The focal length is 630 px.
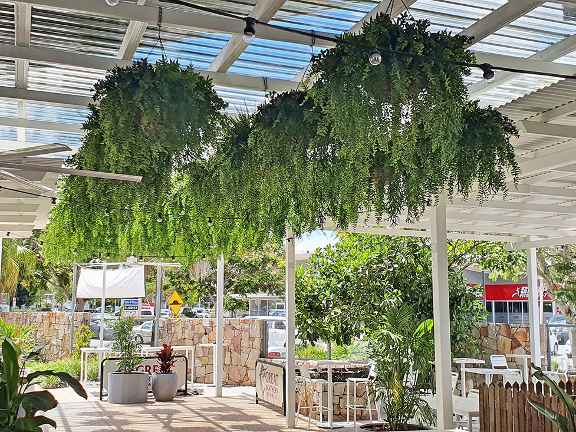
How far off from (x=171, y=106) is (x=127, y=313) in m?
16.9

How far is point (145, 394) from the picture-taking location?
10850 millimetres

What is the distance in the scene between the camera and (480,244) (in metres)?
13.1

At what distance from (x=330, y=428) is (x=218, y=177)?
5406mm

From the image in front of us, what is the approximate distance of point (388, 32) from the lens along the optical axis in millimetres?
3231

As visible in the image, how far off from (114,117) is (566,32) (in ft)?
9.42

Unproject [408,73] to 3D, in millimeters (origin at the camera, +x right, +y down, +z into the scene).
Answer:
(605, -714, 3164)

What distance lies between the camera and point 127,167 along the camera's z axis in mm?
3962

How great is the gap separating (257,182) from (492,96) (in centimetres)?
236

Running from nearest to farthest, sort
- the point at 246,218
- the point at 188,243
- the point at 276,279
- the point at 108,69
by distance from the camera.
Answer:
the point at 108,69, the point at 246,218, the point at 188,243, the point at 276,279

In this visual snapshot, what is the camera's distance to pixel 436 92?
126 inches

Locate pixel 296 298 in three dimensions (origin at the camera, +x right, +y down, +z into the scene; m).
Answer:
(0.16, 1.49, 11.42)

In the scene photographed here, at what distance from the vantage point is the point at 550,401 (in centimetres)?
580

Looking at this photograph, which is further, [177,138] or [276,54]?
[276,54]

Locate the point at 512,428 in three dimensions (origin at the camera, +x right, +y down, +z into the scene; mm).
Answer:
(2173, 2053, 6118)

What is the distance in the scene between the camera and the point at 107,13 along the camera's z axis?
3.39 m

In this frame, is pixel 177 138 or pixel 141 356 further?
pixel 141 356

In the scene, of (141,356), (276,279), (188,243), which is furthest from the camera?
(276,279)

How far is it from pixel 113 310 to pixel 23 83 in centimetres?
1975

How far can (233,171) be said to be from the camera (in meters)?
4.25

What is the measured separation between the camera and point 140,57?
463cm

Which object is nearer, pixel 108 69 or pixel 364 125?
pixel 364 125

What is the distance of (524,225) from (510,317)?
16.9 m
